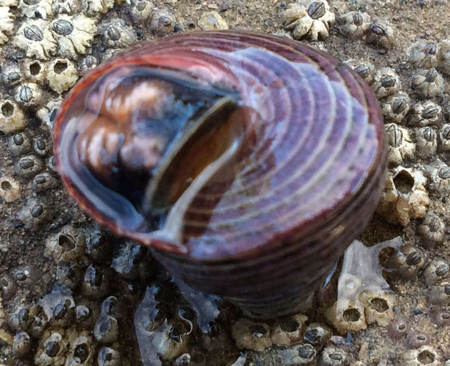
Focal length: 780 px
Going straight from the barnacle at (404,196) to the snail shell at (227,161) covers 0.9 inches.
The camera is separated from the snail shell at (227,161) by 2.0 inches.
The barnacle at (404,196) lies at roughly 2.7 inches from the camera.
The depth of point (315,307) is 2.7 inches.
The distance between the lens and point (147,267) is 2.6 inches.
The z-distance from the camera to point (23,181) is 2.7 inches.
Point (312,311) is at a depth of 2.7 inches.
